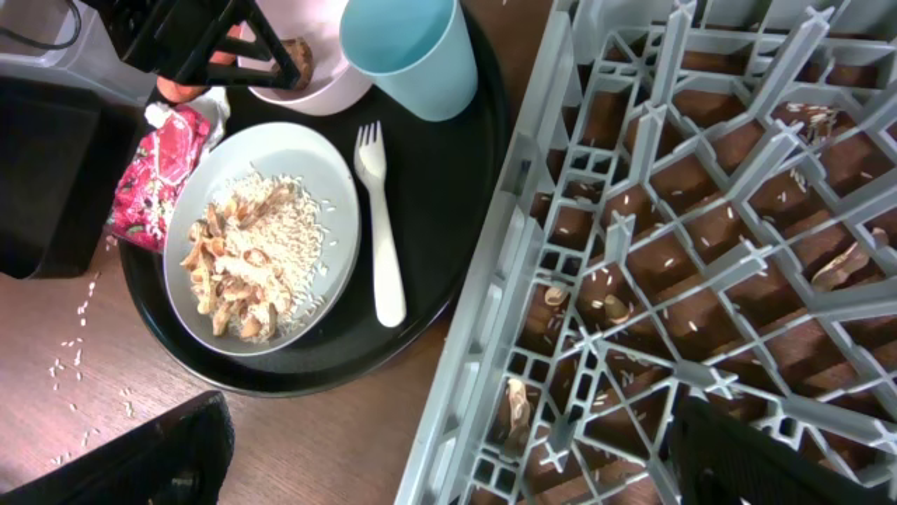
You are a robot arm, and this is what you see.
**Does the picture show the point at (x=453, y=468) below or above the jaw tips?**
below

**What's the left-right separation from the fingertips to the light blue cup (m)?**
0.031 to the left

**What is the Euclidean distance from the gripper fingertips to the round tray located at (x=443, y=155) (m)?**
0.264

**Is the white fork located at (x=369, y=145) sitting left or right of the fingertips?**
left

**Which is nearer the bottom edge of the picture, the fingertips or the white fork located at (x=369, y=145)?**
the fingertips

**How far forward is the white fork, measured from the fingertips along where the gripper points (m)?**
0.277

